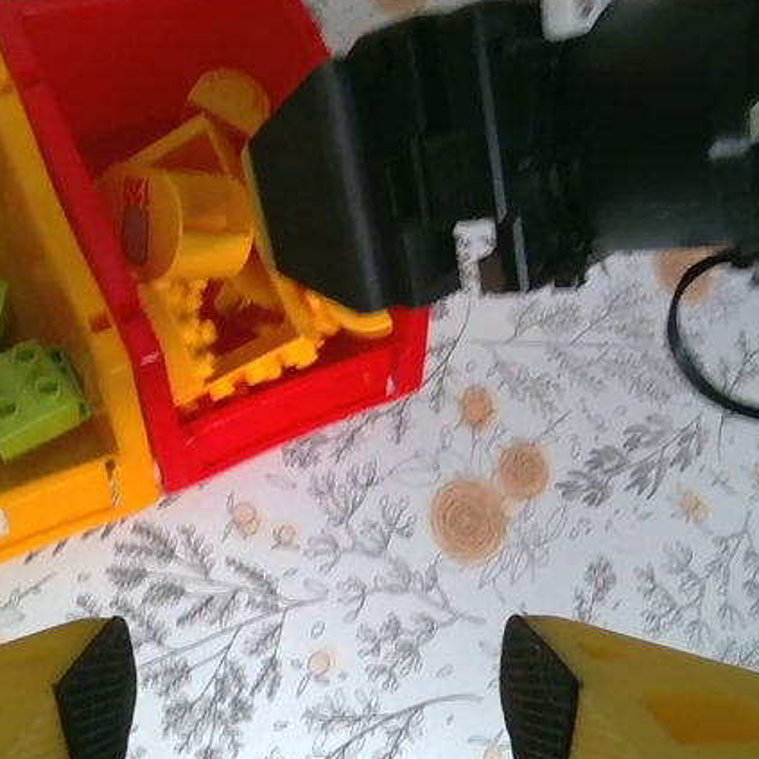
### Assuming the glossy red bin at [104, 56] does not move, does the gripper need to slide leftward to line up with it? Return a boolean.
True

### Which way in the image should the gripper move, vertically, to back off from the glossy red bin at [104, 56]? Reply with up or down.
down

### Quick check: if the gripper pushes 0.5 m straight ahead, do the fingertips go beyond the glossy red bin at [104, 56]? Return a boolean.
True

